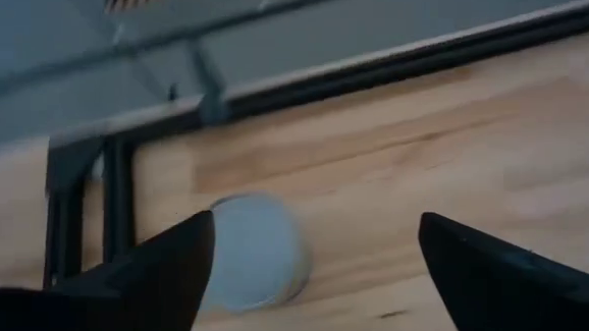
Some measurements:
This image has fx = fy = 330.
Prompt: For the log: distance between point [332, 299] and point [511, 87], in mm? No need to be exact. Digits only.
Response: 259

Prompt: distance from camera to point [73, 209], in mm? No need to be exact. Digits only.
Response: 302

Prompt: Depth estimate for point [105, 239], please. In mm, please. No need to be exact. Digits only.
Response: 285

